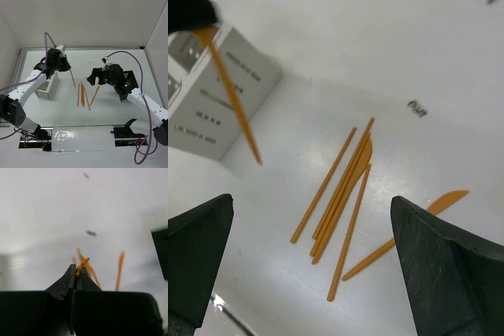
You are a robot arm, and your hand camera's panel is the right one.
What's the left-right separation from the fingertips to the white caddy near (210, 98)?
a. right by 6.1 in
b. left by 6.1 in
b. left by 6.1 in
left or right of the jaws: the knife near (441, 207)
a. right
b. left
a. right
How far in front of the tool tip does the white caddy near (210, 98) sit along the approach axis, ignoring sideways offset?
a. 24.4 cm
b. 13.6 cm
a. 24.4 cm
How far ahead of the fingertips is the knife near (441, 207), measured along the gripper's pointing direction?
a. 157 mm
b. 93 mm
b. 93 mm
